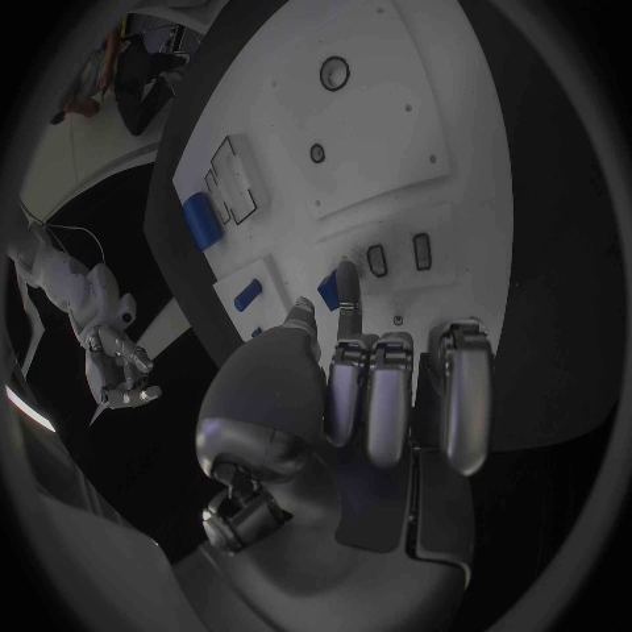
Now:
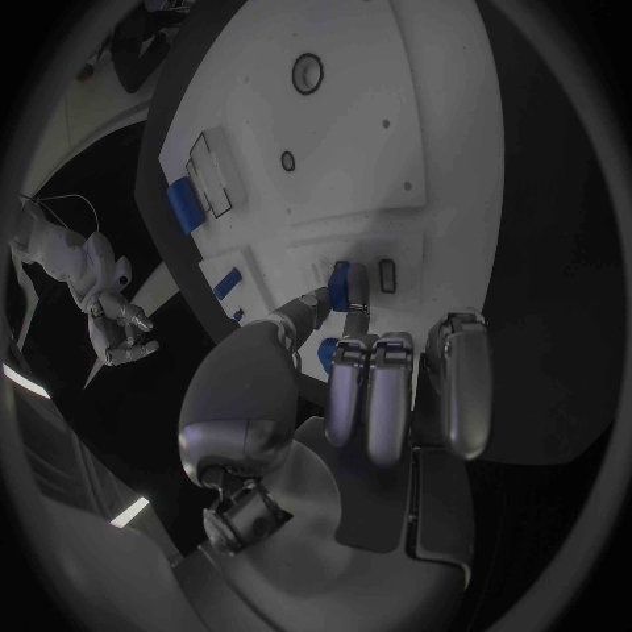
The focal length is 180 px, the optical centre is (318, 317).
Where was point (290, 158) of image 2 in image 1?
[319, 150]
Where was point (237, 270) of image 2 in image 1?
[257, 281]
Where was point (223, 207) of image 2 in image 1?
[245, 211]
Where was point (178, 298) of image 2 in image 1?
[184, 337]
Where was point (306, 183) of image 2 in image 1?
[336, 171]
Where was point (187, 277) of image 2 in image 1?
[197, 308]
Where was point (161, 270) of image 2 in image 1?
[168, 309]
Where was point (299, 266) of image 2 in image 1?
[328, 262]
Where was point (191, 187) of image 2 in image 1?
[208, 202]
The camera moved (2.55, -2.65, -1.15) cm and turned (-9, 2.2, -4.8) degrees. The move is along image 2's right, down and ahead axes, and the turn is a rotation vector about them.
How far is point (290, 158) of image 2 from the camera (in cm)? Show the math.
Same point in image 1: (319, 150)
Lens distortion: too large to triangulate
Depth ≈ 10.7 cm
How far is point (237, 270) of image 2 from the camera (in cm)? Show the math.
Same point in image 1: (257, 281)
Lens distortion: too large to triangulate
Depth ≈ 21.4 cm
